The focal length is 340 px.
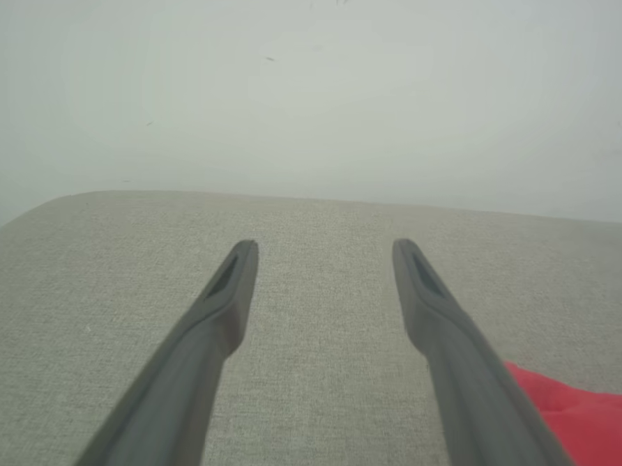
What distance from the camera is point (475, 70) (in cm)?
52.9

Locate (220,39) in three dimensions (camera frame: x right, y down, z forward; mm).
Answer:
(-141, -304, 535)

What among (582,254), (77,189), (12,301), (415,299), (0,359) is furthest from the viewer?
(77,189)

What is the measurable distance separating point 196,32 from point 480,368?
614mm

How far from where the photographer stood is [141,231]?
38.7 cm

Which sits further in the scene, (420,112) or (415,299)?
(420,112)

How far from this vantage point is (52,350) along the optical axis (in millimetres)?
248

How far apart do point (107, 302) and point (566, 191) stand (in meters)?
0.756

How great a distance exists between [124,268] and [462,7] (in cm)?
57.1

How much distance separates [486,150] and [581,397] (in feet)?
1.600

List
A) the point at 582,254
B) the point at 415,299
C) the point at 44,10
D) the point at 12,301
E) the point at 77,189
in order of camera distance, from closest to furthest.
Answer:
the point at 415,299, the point at 12,301, the point at 582,254, the point at 44,10, the point at 77,189

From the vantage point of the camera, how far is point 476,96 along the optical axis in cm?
54.9

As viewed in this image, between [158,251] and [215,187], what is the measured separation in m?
0.332

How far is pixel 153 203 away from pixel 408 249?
1.404 ft

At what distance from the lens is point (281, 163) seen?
631mm

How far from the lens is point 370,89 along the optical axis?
1.825 ft

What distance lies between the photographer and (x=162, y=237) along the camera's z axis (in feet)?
1.236

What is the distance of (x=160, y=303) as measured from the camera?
288 mm

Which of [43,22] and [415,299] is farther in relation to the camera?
[43,22]

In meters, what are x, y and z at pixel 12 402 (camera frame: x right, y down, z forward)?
(-0.182, 0.104, 0.215)

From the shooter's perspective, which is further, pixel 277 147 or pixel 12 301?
pixel 277 147

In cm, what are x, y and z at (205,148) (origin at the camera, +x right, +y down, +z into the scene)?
(-18.9, -15.4, 62.8)

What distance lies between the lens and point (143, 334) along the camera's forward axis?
0.260 meters
